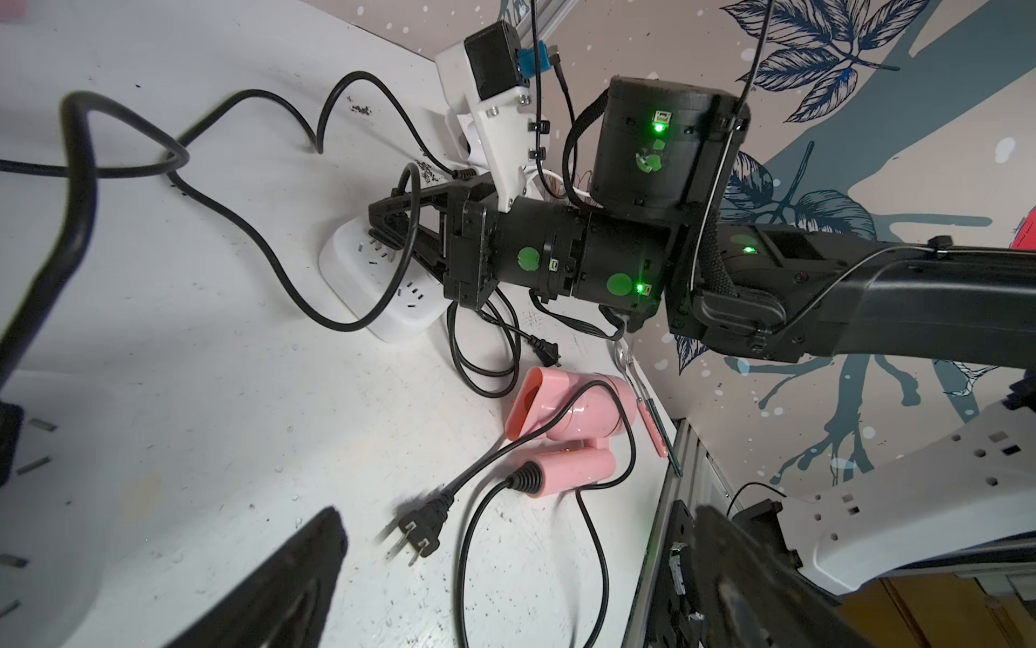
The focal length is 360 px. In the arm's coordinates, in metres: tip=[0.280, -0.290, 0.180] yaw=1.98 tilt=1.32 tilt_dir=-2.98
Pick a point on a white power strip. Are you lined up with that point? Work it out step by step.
White power strip: at (358, 262)
Spot straight below the gripper: (285, 597)
Gap right in the picture ≈ -0.038 m, after correcting for the viewing angle (in raw pixels, the point is right of the landing spot)
Gap up in the picture ≈ 0.182 m
Picture right, in the arm's axes = (cos(yaw), sin(yaw)) = (cos(1.98), sin(1.98)) = (-0.398, 0.917)
Picture up, in the arm's axes = (-sin(yaw), cos(yaw)) = (-0.917, -0.398)
Move = gap right · picture right + gap up · picture up = -0.038 · (-0.398, 0.917) + 0.182 · (-0.917, -0.398) = (-0.152, -0.107) m
Goal = tip + move = (0.280, -0.290) + (-0.152, -0.107) = (0.128, -0.397) m
Distance to move = √((-0.152)² + (-0.107)²) = 0.186 m
Lined up (within 0.02 m)? 0.186 ≥ 0.02, so no
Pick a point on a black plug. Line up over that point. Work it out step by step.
Black plug: at (544, 349)
Spot straight below the gripper: (285, 597)
Gap right in the picture ≈ 0.186 m
Gap up in the picture ≈ 0.237 m
Picture right, in the arm's axes = (cos(yaw), sin(yaw)) = (cos(1.98), sin(1.98)) = (-0.398, 0.917)
Picture up, in the arm's axes = (-sin(yaw), cos(yaw)) = (-0.917, -0.398)
Move = gap right · picture right + gap up · picture up = 0.186 · (-0.398, 0.917) + 0.237 · (-0.917, -0.398) = (-0.291, 0.076) m
Goal = tip + move = (0.280, -0.290) + (-0.291, 0.076) = (-0.011, -0.214) m
Distance to move = √((-0.291)² + 0.076²) = 0.301 m
Lined up before moving (within 0.02 m)? 0.301 ≥ 0.02, so no
